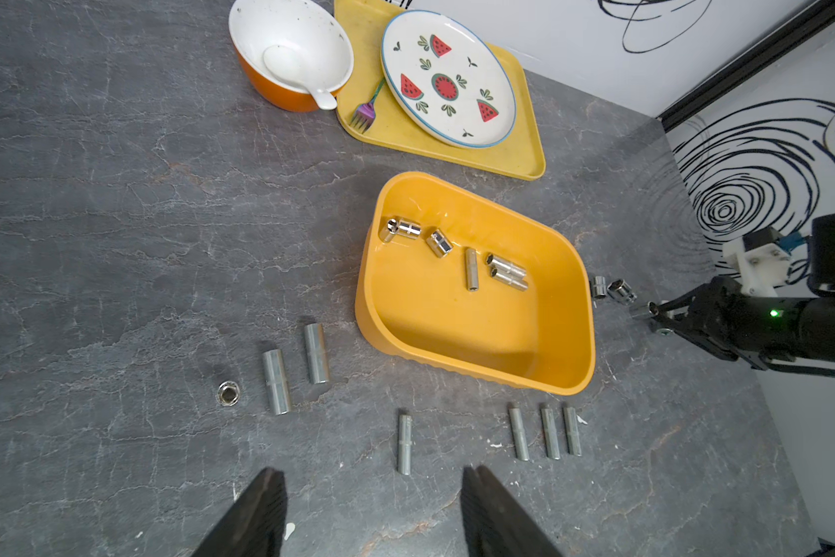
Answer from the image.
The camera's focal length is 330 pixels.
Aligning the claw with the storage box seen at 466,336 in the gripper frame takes 10 cm to the right and 11 cm down.
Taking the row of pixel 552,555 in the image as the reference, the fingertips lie above it.
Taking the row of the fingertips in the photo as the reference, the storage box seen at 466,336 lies above it.
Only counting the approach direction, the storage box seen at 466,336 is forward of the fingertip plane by 23 cm.
